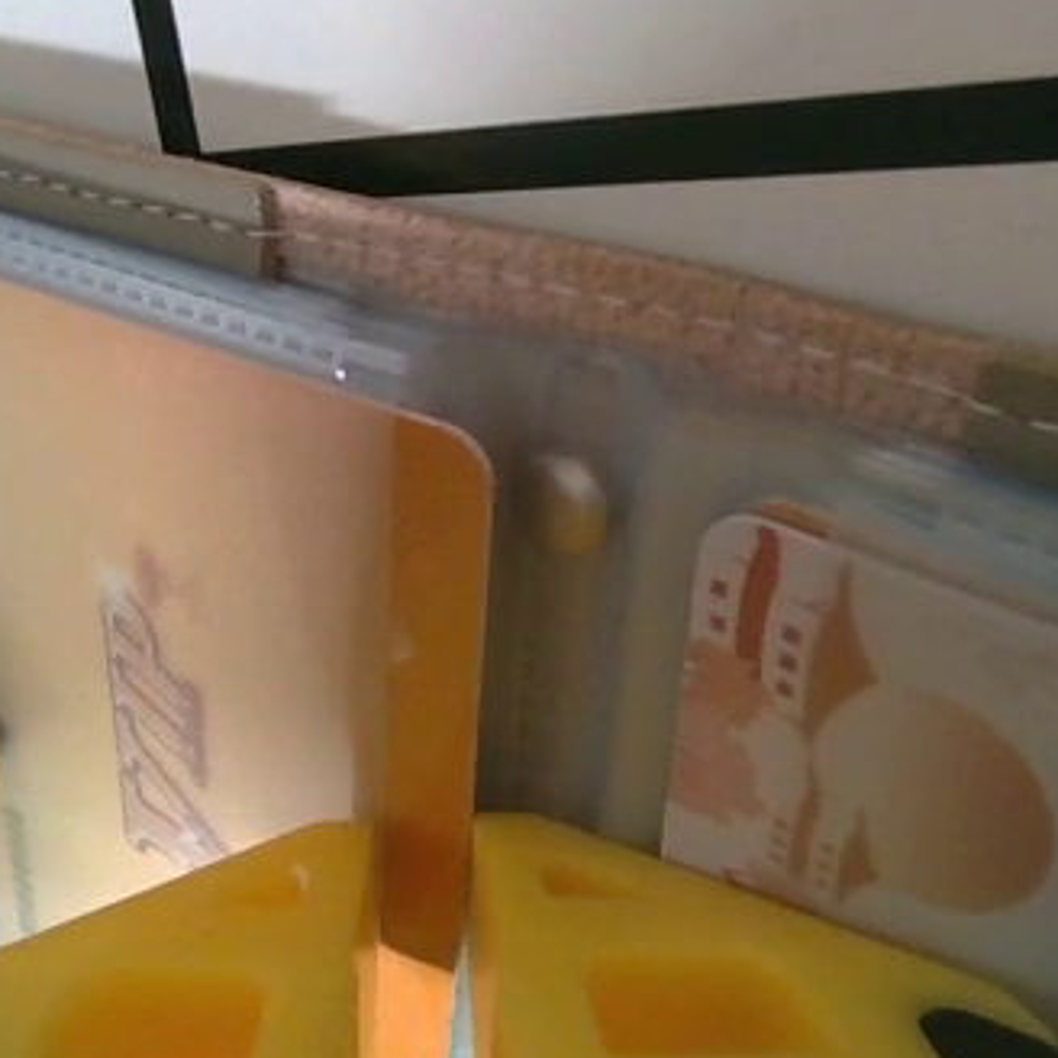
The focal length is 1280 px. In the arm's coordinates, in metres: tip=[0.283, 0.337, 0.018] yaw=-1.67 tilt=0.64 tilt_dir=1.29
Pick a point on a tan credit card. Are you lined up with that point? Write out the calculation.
Tan credit card: pixel (437, 659)
Spot straight below the gripper: (427, 883)
Error right in the image ≈ 0.004 m
Error up in the image ≈ 0.021 m
Image right, in the arm's axes = (cos(yaw), sin(yaw)) = (cos(-1.67), sin(-1.67)) = (-0.099, -0.995)
Image up, in the arm's axes = (-sin(yaw), cos(yaw)) = (0.995, -0.099)
Move = error right × image right + error up × image up = 0.004 × (-0.099, -0.995) + 0.021 × (0.995, -0.099) = (0.020, -0.006) m
Goal = tip + move = (0.283, 0.337) + (0.020, -0.006) = (0.303, 0.331) m
Distance to move = √(0.020² + (-0.006)²) = 0.021 m
Lined up (within 0.02 m)? 0.021 ≥ 0.02, so no
